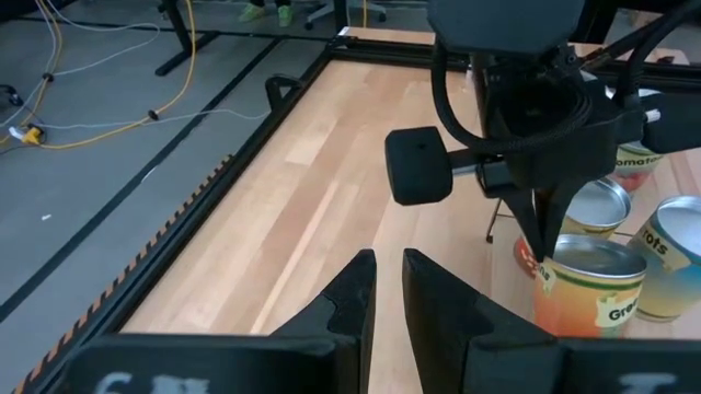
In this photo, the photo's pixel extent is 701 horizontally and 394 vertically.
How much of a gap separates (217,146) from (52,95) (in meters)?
1.611

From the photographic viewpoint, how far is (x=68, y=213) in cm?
177.0

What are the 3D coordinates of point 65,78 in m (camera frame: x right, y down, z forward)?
(-2.282, -0.967, 2.774)

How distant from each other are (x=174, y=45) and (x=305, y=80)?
293.5 cm

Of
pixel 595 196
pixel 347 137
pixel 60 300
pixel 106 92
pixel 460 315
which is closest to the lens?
pixel 460 315

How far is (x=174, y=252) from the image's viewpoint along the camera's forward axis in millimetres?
463

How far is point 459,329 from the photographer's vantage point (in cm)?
6.1

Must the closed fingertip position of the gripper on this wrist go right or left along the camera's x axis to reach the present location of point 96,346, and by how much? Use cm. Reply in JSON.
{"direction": "left", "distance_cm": 3.6}

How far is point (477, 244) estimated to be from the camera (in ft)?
1.461

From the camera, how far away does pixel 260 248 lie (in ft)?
1.525

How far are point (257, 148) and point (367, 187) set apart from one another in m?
0.208

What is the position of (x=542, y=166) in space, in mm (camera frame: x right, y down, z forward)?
(94, -17, 176)

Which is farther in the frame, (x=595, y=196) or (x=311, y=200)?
(x=311, y=200)

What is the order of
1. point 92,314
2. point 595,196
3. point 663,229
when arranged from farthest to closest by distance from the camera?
point 92,314 → point 595,196 → point 663,229

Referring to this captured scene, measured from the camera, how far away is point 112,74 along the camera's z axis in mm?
2752

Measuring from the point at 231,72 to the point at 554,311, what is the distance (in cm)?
280.4

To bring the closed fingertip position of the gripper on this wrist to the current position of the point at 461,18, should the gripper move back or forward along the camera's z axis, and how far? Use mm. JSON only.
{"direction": "forward", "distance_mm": 34}

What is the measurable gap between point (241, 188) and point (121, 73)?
115.32 inches

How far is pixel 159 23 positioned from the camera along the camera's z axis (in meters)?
3.386

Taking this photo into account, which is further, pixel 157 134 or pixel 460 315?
pixel 157 134

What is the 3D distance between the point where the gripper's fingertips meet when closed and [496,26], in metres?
0.106

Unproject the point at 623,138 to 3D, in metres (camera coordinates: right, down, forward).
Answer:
(0.128, -0.029, 0.166)

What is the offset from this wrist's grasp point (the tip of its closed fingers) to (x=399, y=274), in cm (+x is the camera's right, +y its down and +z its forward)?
(4.5, 7.0, 31.7)

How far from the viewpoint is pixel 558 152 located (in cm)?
17.1

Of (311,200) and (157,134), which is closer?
(311,200)

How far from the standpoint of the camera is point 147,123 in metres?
2.271

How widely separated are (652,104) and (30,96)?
358.7 centimetres
